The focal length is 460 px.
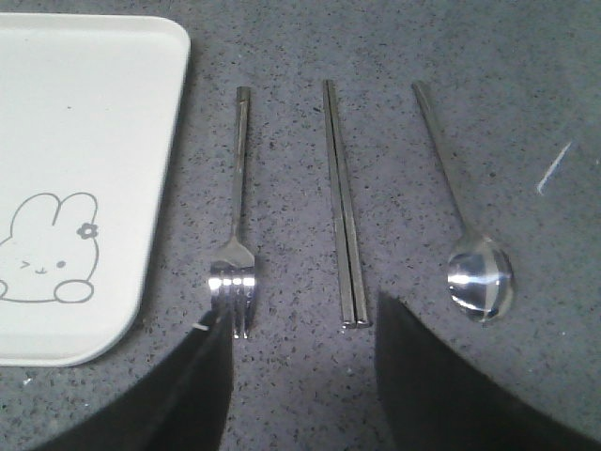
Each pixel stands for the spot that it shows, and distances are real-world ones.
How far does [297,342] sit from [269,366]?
1.8 cm

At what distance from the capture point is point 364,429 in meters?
0.217

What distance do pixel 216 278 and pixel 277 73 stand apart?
6.83 inches

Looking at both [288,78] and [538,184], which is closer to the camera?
[538,184]

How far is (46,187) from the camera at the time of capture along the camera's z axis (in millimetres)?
287

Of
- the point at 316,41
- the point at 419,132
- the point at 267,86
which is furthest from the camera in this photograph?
the point at 316,41

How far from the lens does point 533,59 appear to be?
36.2 cm

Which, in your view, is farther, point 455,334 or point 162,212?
point 162,212

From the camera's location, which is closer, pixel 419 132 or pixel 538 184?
pixel 538 184

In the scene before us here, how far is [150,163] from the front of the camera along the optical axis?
11.76 inches

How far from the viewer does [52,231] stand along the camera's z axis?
0.887 ft

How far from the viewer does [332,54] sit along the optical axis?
0.362 metres

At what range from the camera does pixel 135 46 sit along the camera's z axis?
1.178 feet

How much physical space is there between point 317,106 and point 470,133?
107mm

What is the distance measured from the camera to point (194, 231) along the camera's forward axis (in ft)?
0.898

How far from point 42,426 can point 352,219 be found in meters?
0.189

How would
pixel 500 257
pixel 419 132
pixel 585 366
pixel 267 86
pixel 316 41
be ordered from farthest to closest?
pixel 316 41 > pixel 267 86 > pixel 419 132 > pixel 500 257 > pixel 585 366

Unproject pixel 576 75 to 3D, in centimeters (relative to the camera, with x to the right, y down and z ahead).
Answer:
(21.1, -10.5, 35.2)

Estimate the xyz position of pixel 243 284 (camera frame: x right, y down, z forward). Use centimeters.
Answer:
(-2.9, 3.8, 24.9)

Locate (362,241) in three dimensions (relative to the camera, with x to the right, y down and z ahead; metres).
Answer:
(0.038, 0.016, 0.272)

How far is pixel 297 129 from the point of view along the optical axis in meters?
0.318

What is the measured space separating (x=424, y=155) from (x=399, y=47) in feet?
0.359

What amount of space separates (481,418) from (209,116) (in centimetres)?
28.8
